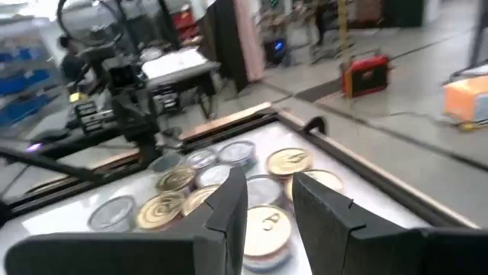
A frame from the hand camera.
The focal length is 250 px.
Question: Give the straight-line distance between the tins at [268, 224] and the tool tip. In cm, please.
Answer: Roughly 26.0 centimetres.

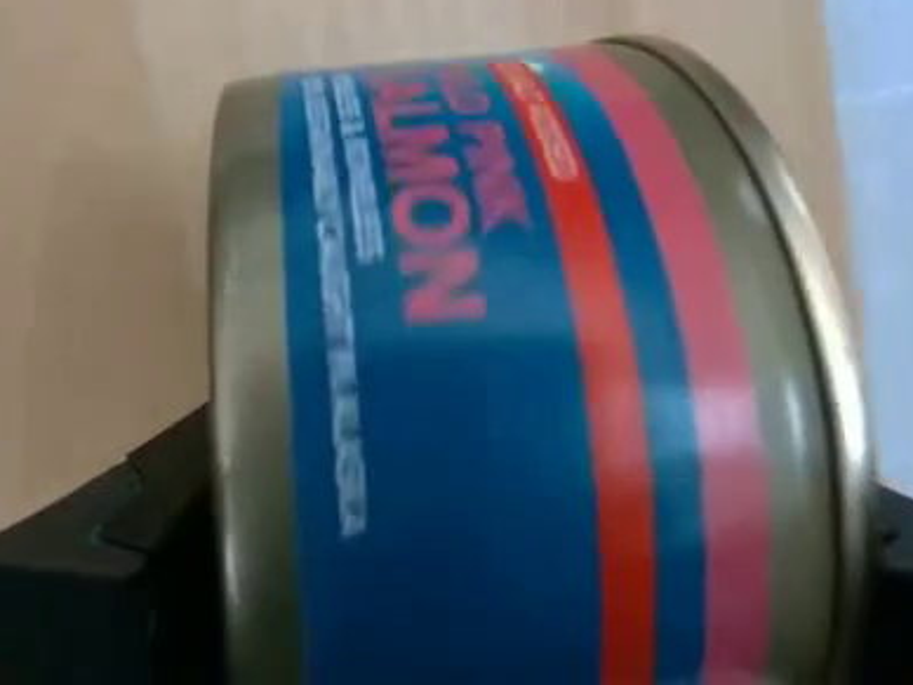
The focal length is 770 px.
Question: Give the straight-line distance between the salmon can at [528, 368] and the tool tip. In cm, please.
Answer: Roughly 5.4 centimetres.

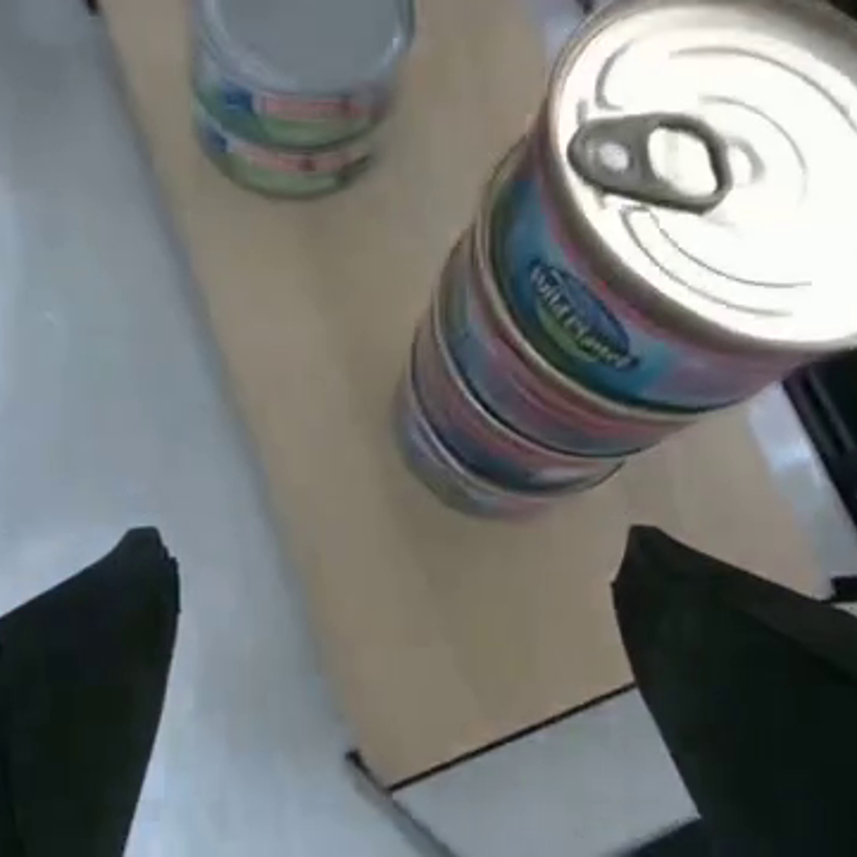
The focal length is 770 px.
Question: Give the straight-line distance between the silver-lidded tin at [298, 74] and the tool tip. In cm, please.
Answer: Roughly 21.3 centimetres.

